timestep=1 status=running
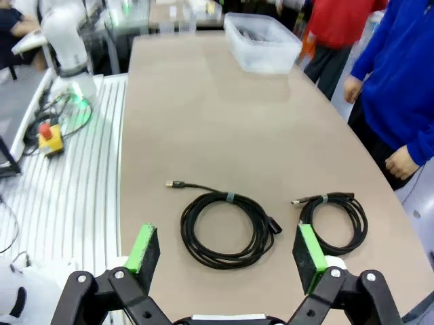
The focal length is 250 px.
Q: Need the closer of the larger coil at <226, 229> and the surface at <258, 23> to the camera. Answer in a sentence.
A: It looks like the larger coil at <226, 229> is nearer.
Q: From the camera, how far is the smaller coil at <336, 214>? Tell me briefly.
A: Depth: 43.9 cm.
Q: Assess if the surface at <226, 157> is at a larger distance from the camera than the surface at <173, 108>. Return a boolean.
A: false
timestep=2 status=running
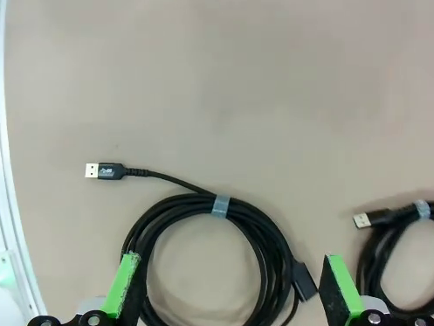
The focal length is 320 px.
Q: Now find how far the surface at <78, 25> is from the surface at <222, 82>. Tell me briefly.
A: Somewhere around 16.2 cm.
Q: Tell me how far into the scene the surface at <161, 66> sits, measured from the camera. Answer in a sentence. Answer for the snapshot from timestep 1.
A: The surface at <161, 66> sits about 76.1 cm away.
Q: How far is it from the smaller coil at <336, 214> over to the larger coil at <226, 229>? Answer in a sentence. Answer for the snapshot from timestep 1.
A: I'd say 22.0 cm.
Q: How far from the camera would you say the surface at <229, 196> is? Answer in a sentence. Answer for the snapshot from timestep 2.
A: I'd say 25.4 cm.
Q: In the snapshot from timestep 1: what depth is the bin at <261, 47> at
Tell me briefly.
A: 66.8 cm.
